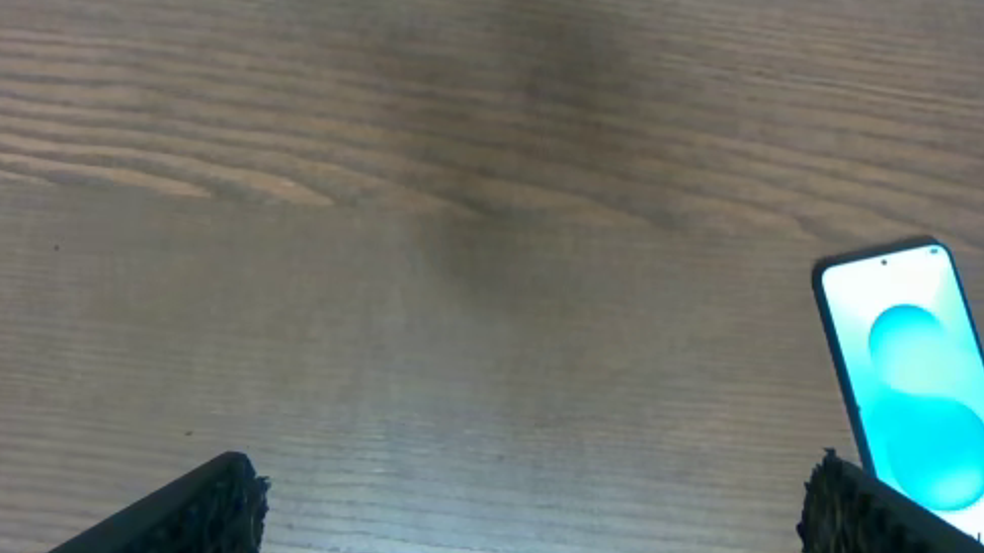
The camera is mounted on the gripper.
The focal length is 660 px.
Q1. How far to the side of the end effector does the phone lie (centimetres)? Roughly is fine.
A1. Right by 19 centimetres.

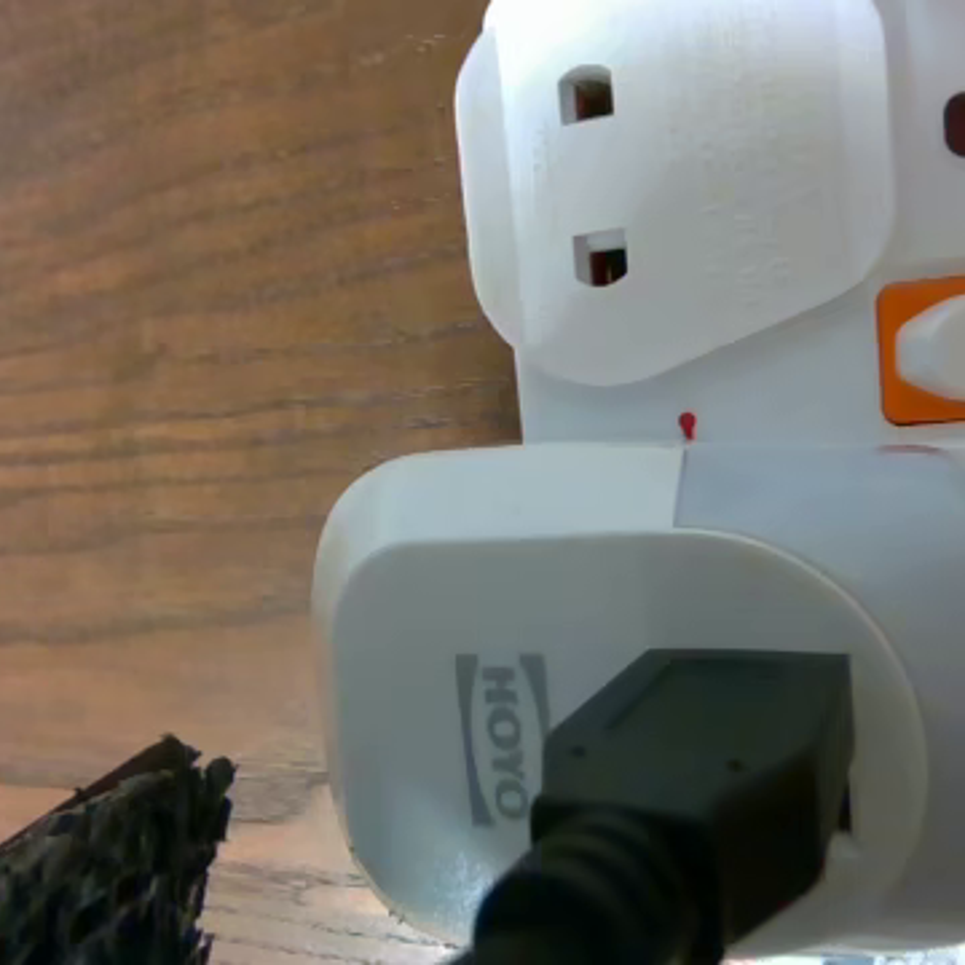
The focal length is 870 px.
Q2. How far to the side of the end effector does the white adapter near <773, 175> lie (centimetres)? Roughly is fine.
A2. Right by 2 centimetres.

